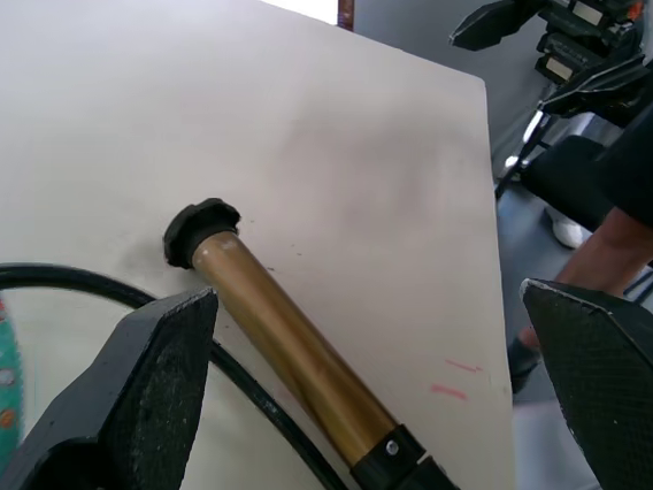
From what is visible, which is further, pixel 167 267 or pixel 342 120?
pixel 342 120

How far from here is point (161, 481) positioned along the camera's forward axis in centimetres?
6.9

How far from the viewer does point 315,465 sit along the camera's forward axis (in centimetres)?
18.4

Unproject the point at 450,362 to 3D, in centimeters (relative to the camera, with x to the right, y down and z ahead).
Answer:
(7.2, 6.9, 25.9)

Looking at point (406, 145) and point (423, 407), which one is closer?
point (423, 407)

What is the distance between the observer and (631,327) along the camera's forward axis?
71 millimetres

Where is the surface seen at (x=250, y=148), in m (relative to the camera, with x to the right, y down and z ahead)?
(-0.059, -0.074, 0.351)

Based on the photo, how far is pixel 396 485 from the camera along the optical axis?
17.3 cm

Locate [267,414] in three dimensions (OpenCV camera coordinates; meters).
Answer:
(-0.025, 0.073, 0.190)

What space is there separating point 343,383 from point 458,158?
304 millimetres

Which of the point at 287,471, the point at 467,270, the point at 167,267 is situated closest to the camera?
the point at 287,471

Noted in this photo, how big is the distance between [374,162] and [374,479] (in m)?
0.266

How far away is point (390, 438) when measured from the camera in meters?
0.184

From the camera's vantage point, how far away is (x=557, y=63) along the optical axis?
33.7cm

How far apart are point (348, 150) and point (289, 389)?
0.774ft

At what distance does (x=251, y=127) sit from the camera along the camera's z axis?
1.228 ft

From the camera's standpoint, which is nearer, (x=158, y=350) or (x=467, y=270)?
(x=158, y=350)

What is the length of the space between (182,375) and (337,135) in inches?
13.61

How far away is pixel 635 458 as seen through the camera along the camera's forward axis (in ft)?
0.217

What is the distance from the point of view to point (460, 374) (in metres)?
0.255

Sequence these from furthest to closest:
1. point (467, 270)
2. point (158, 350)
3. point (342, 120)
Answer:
point (342, 120) → point (467, 270) → point (158, 350)

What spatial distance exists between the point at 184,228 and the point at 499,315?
8.20 inches

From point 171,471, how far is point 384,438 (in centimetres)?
12.9
